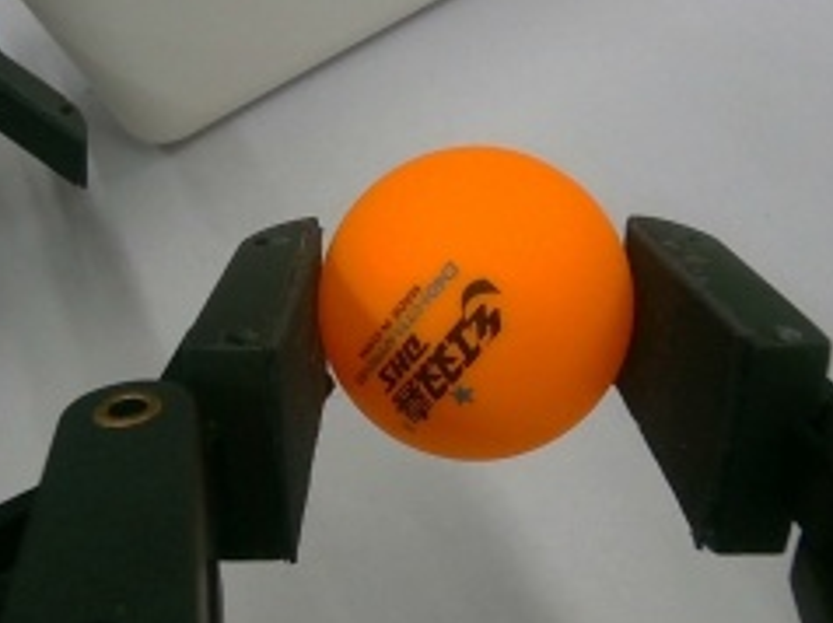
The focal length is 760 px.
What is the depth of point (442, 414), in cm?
9.1
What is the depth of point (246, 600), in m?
0.189
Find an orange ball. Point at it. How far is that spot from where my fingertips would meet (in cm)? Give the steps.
Where the fingertips would meet: pixel (478, 341), depth ≈ 11.2 cm
Orange ball: pixel (474, 292), depth ≈ 8.8 cm
Ahead = object depth − fingertip depth = 8.8 − 11.2 = -2.4 cm
Right of the fingertips ≈ -0.2 cm
Down from the fingertips ≈ -0.7 cm
Straight-line distance = √(ahead² + right² + down²) = √((-2.4)² + (-0.2)² + (-0.7)²) = 2.5 cm
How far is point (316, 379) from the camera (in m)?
0.097
